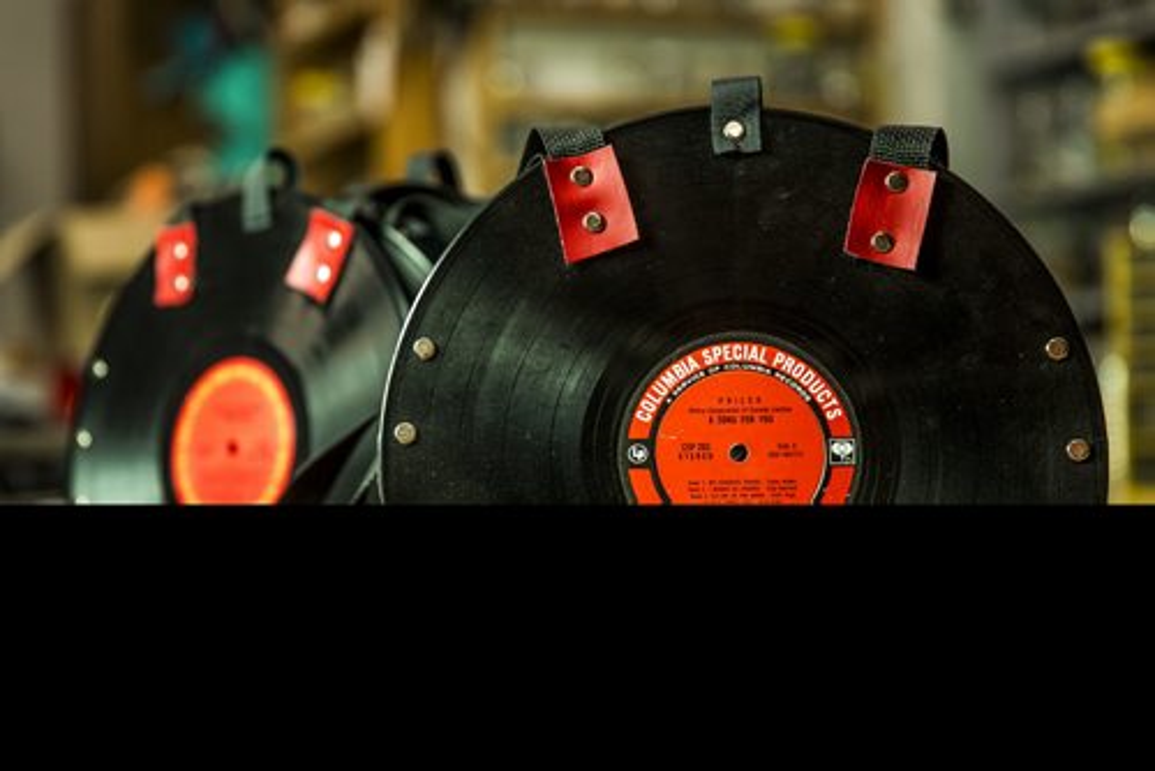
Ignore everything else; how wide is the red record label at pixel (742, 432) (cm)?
about 9.5 cm
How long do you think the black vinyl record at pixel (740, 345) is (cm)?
about 28.6 cm
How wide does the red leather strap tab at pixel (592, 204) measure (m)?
about 0.032 m
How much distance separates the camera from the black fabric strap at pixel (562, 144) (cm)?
about 112.0 cm
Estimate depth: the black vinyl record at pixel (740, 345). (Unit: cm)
about 110.2 cm
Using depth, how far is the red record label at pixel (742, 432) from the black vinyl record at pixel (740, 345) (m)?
about 0.038 m
